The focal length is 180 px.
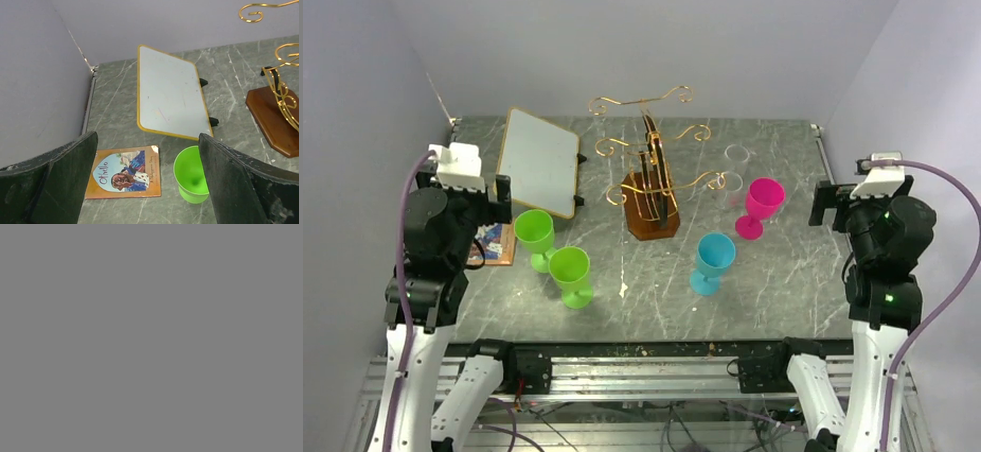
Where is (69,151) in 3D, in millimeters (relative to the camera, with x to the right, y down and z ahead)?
(-43, 20, 98)

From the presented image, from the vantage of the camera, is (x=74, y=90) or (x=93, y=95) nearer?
(x=74, y=90)

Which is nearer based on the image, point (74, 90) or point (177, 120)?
point (177, 120)

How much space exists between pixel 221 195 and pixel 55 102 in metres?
0.507

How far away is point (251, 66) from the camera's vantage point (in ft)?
2.018

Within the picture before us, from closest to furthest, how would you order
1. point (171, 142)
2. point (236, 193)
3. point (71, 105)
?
point (236, 193) < point (171, 142) < point (71, 105)

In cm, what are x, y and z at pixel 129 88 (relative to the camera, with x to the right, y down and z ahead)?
(-6.7, -8.8, 65.1)

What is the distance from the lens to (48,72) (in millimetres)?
487

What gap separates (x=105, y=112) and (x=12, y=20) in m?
0.331

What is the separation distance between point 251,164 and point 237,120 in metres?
0.481

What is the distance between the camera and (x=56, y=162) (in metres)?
0.083

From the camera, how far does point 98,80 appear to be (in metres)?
0.701

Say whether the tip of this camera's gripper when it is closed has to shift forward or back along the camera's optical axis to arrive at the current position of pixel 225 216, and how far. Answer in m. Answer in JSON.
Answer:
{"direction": "back", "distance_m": 0.054}

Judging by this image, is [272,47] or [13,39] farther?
[272,47]

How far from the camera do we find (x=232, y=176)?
0.291 ft

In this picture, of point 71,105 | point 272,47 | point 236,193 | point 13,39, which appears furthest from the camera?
point 272,47

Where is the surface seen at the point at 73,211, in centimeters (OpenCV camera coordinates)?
(-4.4, 5.7, 10.5)

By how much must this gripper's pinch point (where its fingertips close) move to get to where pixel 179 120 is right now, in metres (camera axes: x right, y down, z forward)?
(0.074, -0.001, 0.310)

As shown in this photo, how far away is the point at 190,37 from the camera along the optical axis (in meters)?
0.663

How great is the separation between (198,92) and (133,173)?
302 millimetres

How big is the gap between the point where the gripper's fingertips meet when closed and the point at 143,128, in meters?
0.253

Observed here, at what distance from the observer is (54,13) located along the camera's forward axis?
54.8 cm

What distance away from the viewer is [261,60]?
624 millimetres

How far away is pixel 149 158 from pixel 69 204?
0.402 metres

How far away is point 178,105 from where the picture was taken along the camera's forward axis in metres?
0.485

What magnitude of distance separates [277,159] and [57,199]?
1.694 ft

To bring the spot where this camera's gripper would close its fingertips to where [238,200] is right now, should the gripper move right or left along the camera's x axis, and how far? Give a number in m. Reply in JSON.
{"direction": "right", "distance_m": 0.040}
